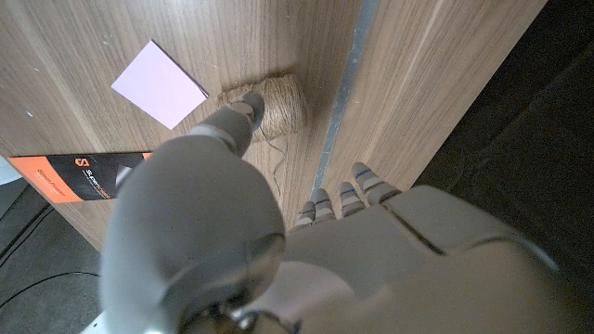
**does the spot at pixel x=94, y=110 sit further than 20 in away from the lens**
No

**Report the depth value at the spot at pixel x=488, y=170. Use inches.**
Looks like 13.8 in.

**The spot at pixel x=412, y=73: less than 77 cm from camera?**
Yes

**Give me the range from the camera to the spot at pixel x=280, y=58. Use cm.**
Somewhere near 26.9 cm.

